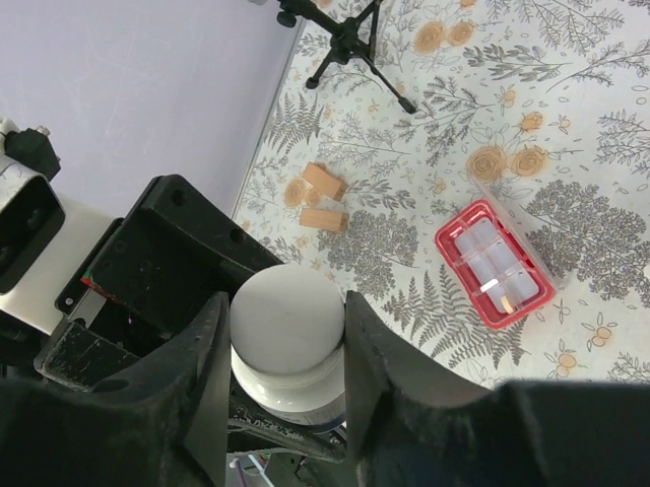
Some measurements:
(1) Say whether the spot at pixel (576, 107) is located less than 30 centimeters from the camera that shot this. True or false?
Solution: false
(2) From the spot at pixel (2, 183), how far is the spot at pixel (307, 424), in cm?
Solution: 14.1 centimeters
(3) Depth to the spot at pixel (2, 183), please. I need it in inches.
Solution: 5.7 inches
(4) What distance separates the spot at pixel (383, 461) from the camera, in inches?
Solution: 2.9 inches
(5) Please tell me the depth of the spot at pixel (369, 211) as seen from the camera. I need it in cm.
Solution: 54.9 centimeters
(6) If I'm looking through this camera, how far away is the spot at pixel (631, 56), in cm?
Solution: 38.9 centimeters
